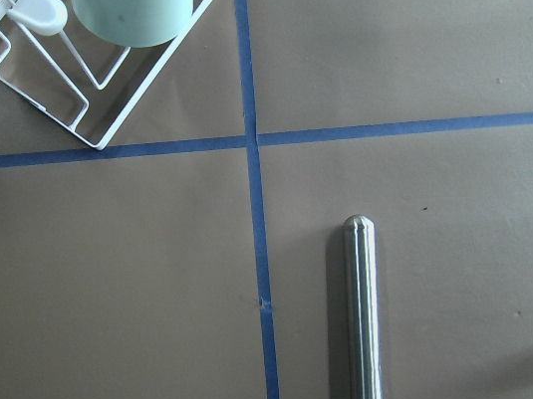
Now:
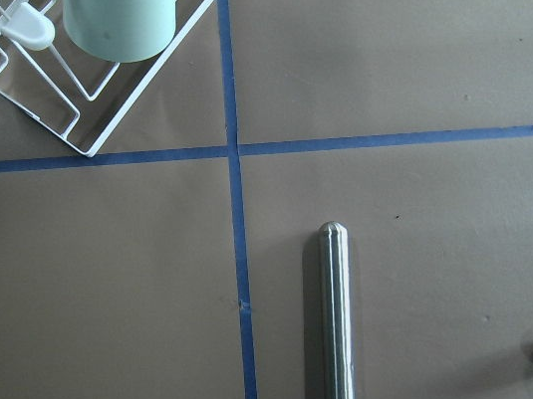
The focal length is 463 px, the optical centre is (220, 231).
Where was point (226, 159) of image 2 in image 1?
[244, 150]
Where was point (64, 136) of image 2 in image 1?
[72, 128]
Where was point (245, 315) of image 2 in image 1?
[266, 315]
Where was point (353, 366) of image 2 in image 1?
[380, 366]
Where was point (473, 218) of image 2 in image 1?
[505, 209]
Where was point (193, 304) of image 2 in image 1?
[212, 304]
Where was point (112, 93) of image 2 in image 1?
[122, 81]
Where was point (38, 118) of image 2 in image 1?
[44, 109]
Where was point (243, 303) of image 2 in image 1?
[264, 302]
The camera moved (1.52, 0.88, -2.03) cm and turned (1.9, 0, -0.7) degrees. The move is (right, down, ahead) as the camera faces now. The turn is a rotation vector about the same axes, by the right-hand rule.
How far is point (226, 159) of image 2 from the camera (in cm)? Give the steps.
Same point in image 1: (244, 150)
Lens distortion: small
Corrected for the turn = (244, 150) rotated by (-1.9, 0, 0.7) degrees = (245, 166)
Shift in x = 245 - 226 = 19 px
Pixels from centre = 245 - 220 = 25 px
Depth = (focal length × move right - pixels from centre × move ahead) / shift = (463 × 1.52 - 25 × (-2.03)) / 19 = (703.76 - (-50.75)) / 19 = 754.51 / 19 = 39.7 cm
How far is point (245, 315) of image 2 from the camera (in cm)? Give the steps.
Same point in image 1: (266, 315)
Lens distortion: small
Corrected for the turn = (266, 315) rotated by (-1.9, 0, 0.7) degrees = (265, 332)
Shift in x = 265 - 245 = 20 px
Pixels from centre = 265 - 220 = 45 px
Depth = (focal length × move right - pixels from centre × move ahead) / shift = (463 × 1.52 - 45 × (-2.03)) / 20 = (703.76 - (-91.35)) / 20 = 795.11 / 20 = 39.8 cm
